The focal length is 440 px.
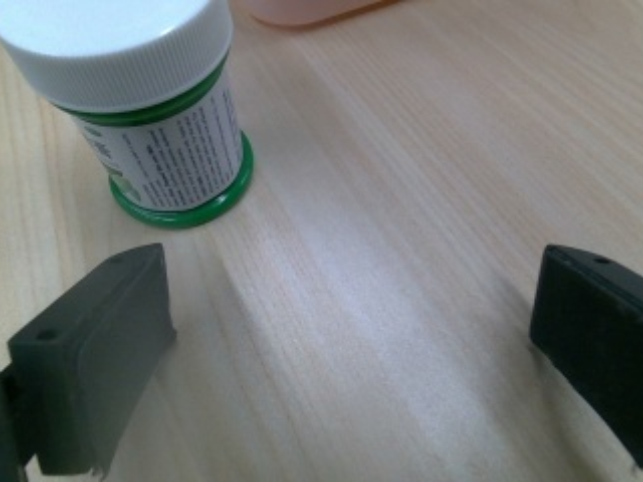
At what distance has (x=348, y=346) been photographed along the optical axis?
0.333 ft

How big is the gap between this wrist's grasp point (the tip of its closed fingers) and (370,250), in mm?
8

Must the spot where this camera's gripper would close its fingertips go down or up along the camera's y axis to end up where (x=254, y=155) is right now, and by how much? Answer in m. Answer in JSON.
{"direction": "up", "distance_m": 0.031}

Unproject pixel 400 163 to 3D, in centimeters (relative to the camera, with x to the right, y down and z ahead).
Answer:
(2.3, -2.2, 12.6)

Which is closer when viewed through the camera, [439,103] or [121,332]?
[121,332]

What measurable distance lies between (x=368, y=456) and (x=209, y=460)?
0.108 ft

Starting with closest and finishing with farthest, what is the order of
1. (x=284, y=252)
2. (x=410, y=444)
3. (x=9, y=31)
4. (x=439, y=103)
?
1. (x=9, y=31)
2. (x=410, y=444)
3. (x=284, y=252)
4. (x=439, y=103)

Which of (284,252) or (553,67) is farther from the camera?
(553,67)

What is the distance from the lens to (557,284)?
0.081 metres

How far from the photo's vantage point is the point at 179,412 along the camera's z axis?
0.094 m

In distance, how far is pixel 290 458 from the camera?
0.296 ft

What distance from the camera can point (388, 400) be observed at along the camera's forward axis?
9.6cm

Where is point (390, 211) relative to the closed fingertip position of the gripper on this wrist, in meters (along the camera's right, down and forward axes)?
(0.013, -0.014, 0.006)

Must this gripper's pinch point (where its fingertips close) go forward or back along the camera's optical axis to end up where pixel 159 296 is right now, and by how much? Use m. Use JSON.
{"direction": "back", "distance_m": 0.030}

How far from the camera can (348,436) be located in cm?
9.2

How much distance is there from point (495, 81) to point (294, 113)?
6.6 cm

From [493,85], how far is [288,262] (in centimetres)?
8.9

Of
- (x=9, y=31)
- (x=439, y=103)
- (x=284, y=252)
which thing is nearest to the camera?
(x=9, y=31)

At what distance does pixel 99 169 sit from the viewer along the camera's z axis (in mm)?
124

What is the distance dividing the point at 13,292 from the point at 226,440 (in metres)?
0.066

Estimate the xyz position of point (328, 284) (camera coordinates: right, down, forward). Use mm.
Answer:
(2, 11, 109)

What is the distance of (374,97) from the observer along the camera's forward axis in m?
0.137

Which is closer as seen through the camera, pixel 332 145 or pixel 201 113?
pixel 201 113

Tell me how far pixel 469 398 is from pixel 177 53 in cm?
9.0

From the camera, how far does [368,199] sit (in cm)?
12.0

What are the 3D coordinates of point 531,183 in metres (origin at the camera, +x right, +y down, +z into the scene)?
(0.058, -0.016, 0.123)
